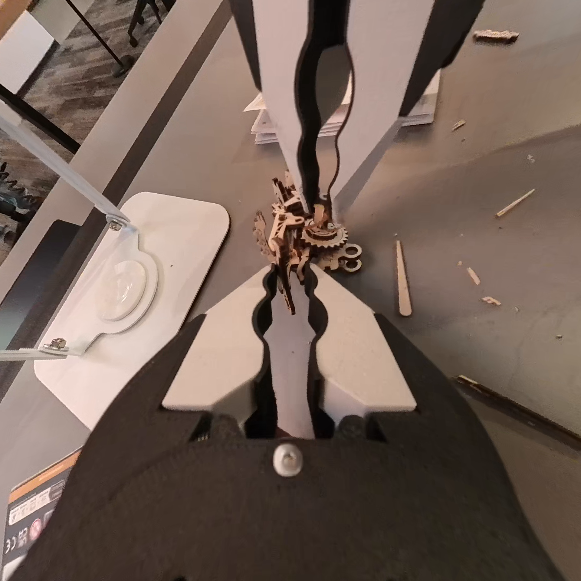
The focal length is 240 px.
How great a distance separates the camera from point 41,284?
307mm

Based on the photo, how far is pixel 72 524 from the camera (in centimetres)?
4.4

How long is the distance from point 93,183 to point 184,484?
1.437ft

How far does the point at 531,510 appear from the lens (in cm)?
11.2

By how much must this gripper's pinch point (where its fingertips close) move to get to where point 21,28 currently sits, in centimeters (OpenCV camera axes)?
(-311.6, -301.3, 266.7)

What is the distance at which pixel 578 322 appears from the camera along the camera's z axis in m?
0.127

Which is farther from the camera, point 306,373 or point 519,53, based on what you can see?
point 519,53

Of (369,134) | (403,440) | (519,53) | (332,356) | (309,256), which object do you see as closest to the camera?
(403,440)

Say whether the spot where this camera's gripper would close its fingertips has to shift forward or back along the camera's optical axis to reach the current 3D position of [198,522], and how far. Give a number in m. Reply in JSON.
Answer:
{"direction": "back", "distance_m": 0.110}

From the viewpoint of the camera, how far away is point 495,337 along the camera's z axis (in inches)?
5.39

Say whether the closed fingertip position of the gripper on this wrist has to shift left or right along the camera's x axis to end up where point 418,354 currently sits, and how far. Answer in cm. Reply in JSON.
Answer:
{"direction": "right", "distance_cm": 4.0}

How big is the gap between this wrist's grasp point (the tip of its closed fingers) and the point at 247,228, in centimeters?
9.2

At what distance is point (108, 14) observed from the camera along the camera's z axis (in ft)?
9.536

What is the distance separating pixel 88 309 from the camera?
253 mm

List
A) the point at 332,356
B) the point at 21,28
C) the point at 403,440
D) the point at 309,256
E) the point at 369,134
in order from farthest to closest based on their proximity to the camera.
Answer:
the point at 21,28 > the point at 309,256 > the point at 369,134 > the point at 332,356 > the point at 403,440

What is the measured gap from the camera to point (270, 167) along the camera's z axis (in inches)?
9.43

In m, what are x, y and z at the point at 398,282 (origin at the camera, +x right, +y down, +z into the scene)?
(0.071, -0.005, 0.160)

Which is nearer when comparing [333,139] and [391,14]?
[391,14]

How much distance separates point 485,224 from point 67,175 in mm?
308

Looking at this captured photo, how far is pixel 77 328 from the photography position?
0.812 ft

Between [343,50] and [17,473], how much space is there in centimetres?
40.5

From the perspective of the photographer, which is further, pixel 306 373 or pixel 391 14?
pixel 306 373

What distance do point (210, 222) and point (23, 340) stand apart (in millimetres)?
265

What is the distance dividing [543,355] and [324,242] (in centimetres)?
13.1

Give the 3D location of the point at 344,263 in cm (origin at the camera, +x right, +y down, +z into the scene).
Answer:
(3.8, -1.9, 17.3)

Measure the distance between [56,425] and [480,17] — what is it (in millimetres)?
525

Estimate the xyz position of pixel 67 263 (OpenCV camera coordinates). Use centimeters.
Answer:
(-27.6, -3.3, 30.3)
